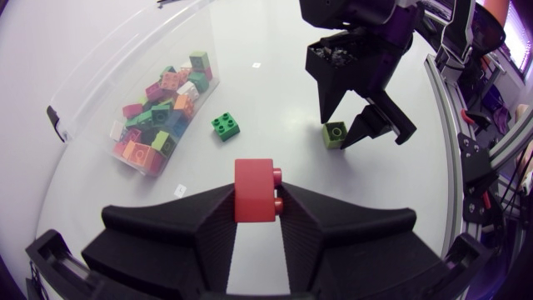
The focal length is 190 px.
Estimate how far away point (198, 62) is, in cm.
27.1
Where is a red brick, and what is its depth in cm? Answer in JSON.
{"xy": [254, 185], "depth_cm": 9.1}
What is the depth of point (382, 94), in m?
0.17
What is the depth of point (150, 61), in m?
0.17
